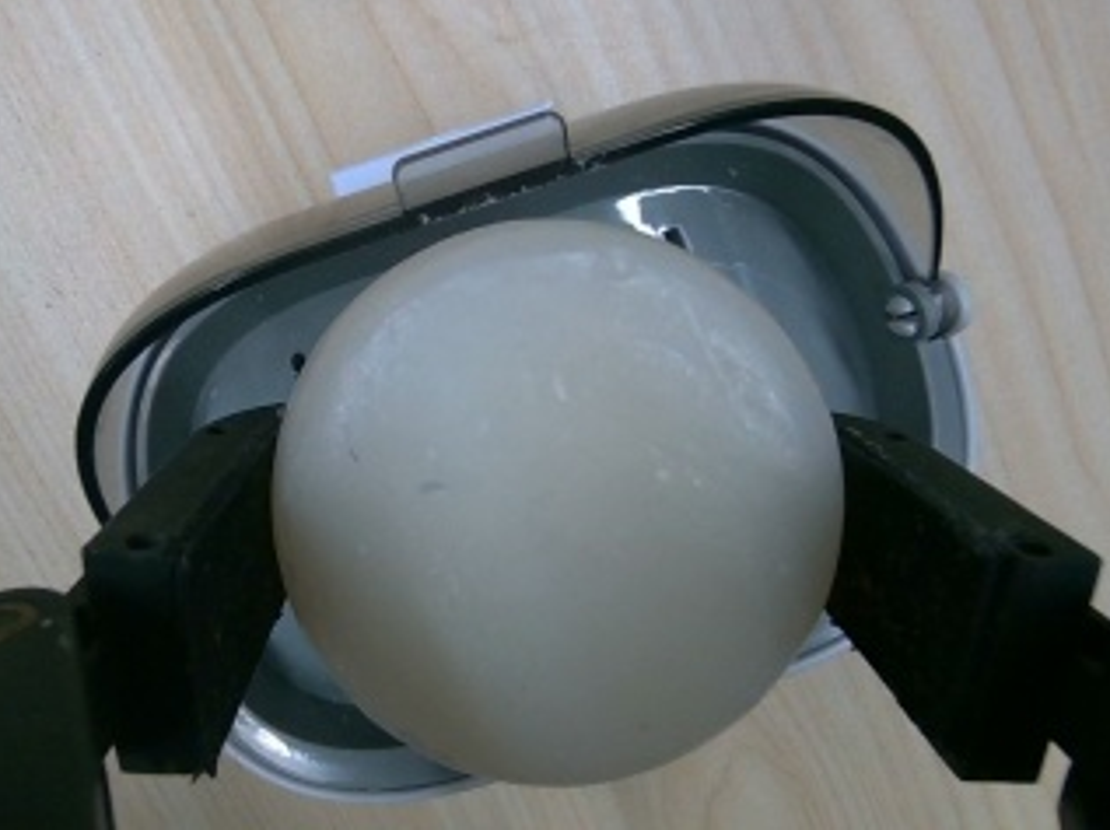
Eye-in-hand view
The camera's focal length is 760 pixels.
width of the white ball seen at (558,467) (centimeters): 6.0
